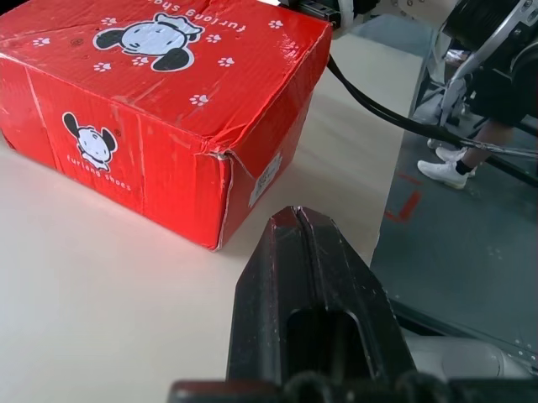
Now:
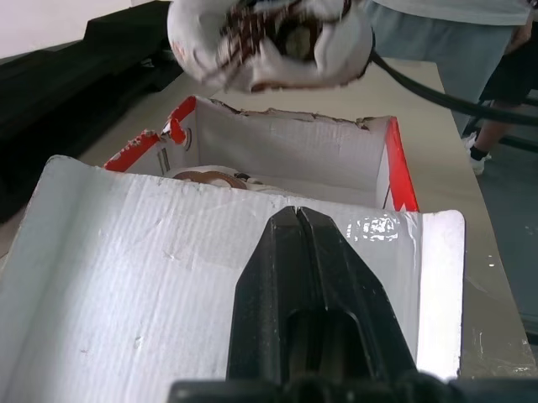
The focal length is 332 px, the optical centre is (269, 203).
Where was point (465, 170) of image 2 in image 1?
[386, 152]
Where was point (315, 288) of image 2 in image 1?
on the gripper
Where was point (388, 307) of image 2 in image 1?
on the gripper
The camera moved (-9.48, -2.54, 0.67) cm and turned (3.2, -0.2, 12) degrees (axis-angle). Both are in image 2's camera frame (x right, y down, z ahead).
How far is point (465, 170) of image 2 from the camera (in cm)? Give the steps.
In image 1: (386, 152)
Lens distortion: small
Without the rotation = (386, 152) rotated by (-3.2, 0.2, -12) degrees = (375, 148)
Shift in x = 375 - 465 = -90 px
Pixels from centre = 375 - 269 = 106 px
Depth = (focal length * move right - pixels from centre * move ahead) / shift = (332 * (-9.48) - 106 * 0.67) / (-90) = (-3147.36 - 71.02) / (-90) = -3218.38 / (-90) = 35.8 cm
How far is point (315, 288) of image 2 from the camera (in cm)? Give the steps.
In image 1: it moves with the camera, so can't triangulate
Depth ≈ 6.1 cm
